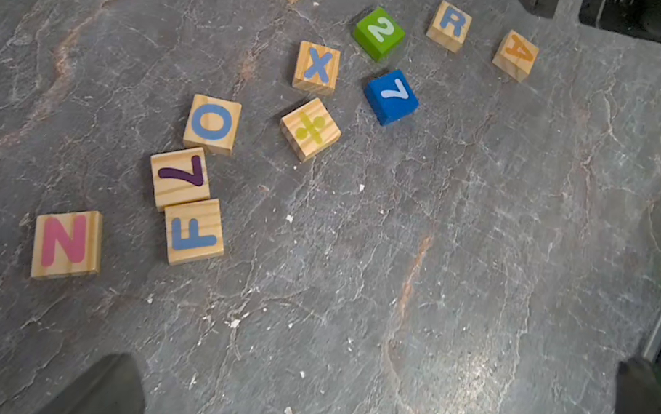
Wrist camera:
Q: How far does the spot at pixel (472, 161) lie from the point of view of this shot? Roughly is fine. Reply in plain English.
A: Close to 37 cm.
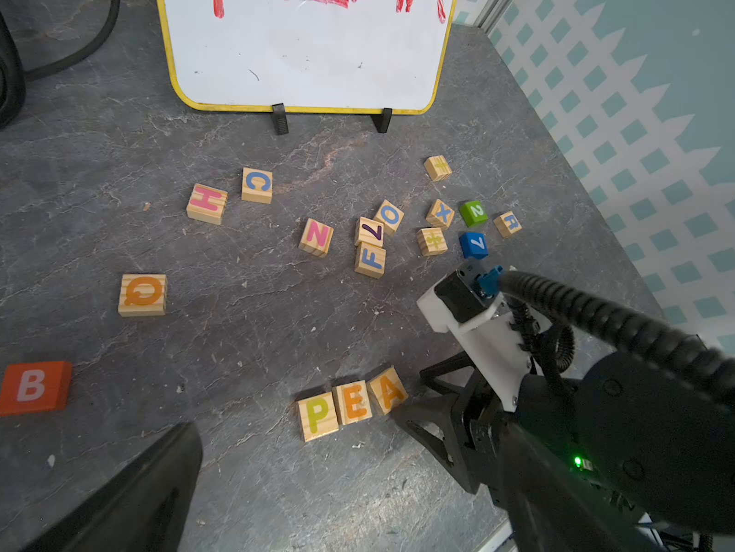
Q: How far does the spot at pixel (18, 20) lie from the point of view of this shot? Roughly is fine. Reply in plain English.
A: Close to 28 cm.
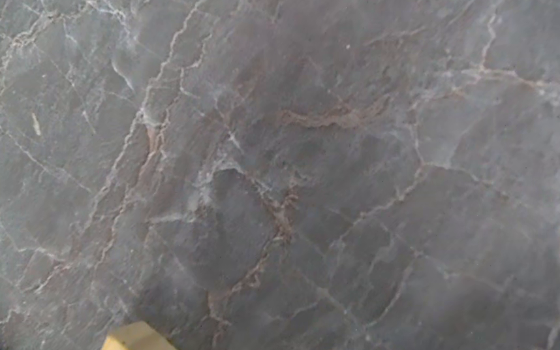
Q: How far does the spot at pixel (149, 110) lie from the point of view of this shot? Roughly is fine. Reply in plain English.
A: Close to 14 cm.
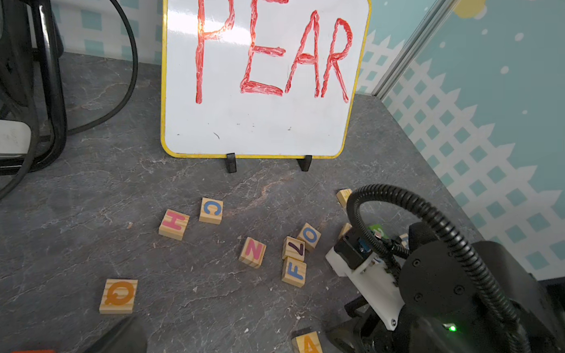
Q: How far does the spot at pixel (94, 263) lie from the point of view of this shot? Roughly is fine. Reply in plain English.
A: Close to 30 cm.
